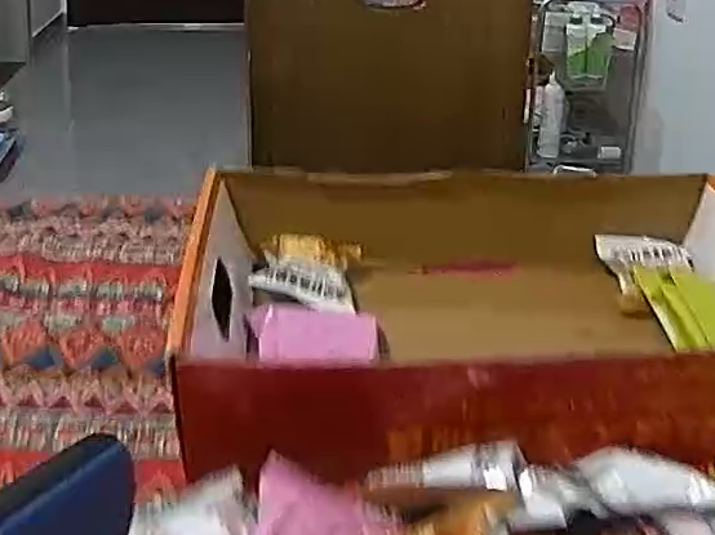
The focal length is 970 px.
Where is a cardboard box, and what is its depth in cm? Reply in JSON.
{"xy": [389, 25], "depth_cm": 126.3}
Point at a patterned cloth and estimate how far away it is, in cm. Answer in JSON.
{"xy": [31, 316], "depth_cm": 53.2}
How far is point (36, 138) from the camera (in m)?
3.036
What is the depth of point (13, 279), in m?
0.566
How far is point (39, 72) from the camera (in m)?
3.770
